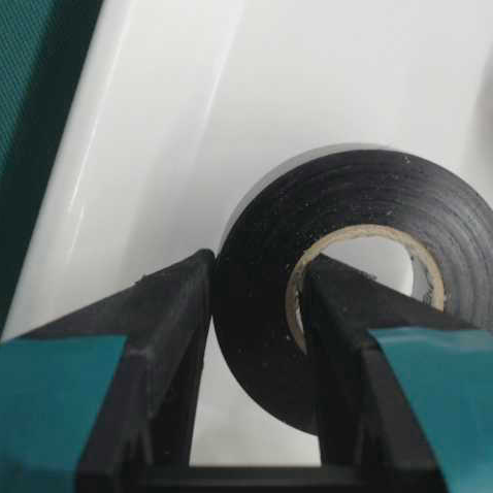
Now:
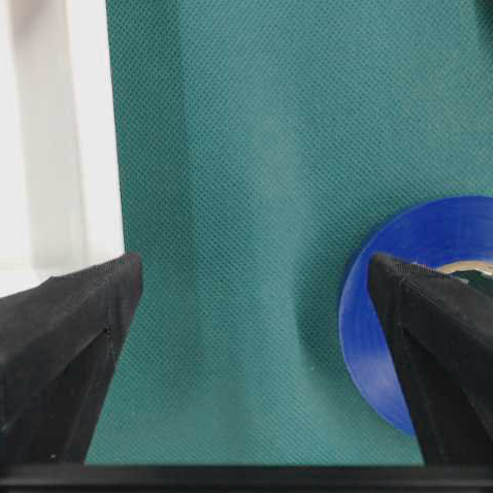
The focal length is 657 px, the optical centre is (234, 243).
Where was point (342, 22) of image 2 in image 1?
out of view
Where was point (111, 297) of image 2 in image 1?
on the gripper
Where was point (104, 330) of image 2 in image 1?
on the gripper
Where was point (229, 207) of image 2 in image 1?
out of view
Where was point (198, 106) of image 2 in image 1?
out of view
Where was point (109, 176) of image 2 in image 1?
out of view
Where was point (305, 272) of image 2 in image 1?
out of view
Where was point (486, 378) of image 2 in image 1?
on the gripper
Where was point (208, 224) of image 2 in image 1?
out of view
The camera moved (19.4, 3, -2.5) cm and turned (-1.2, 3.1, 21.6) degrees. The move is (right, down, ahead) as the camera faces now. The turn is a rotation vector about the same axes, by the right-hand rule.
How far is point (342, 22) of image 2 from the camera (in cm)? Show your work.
Same point in image 1: out of view, so can't triangulate
Depth by eye ~ 20.4 cm
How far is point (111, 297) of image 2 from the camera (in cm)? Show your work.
Same point in image 1: it moves with the camera, so can't triangulate
Depth by eye ~ 14.3 cm
